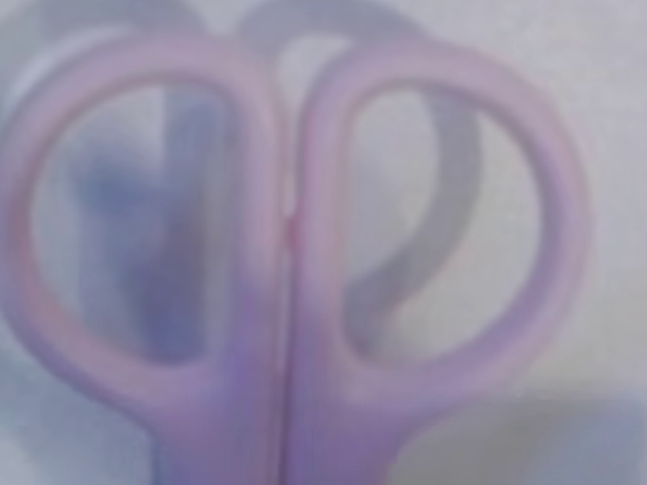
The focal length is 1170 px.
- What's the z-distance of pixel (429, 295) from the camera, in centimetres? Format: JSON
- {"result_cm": 12.6}
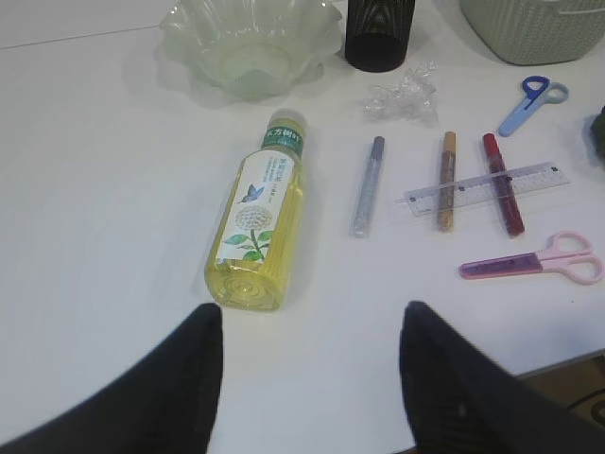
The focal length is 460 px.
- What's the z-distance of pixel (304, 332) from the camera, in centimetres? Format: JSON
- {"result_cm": 37.7}
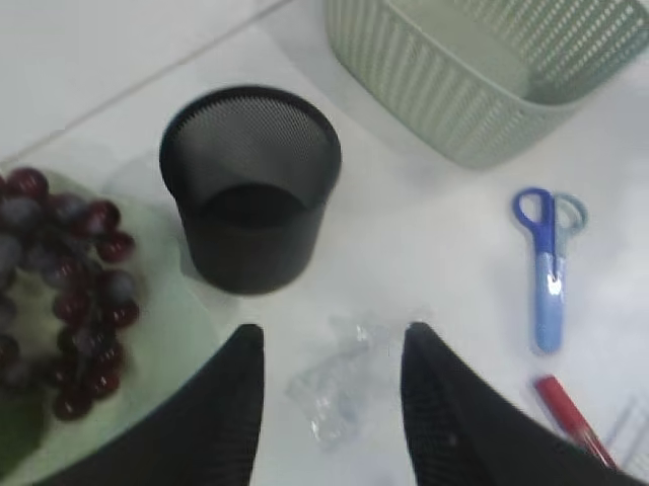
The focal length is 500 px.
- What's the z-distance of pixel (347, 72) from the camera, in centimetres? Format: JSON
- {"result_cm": 39.8}
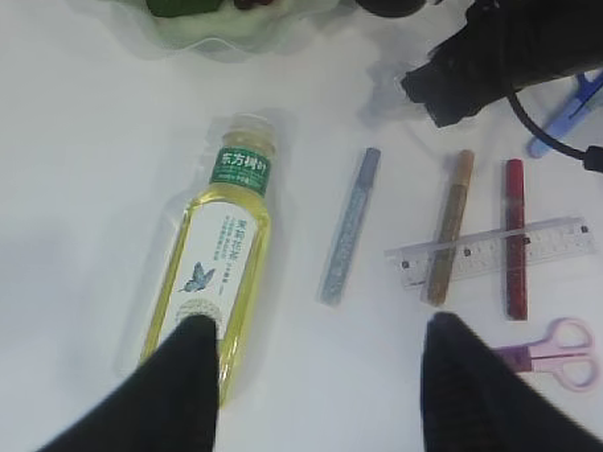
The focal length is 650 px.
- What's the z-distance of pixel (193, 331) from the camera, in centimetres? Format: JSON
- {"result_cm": 11.0}
